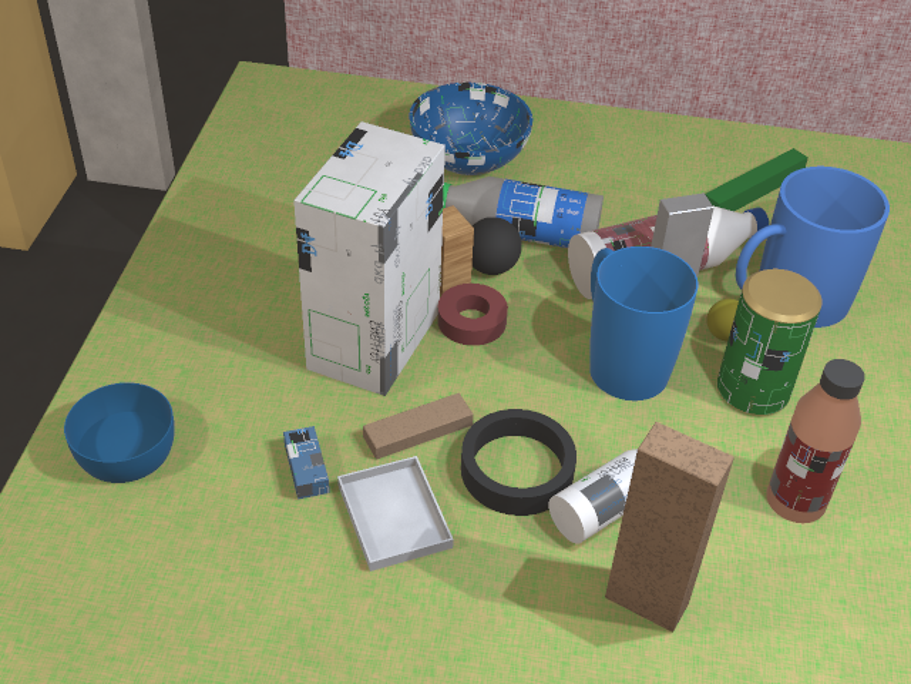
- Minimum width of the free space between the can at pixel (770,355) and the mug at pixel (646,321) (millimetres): 36
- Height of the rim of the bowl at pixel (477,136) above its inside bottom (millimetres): 54
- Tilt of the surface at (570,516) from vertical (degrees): 2
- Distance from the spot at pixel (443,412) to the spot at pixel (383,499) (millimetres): 98
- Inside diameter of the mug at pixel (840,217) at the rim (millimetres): 90
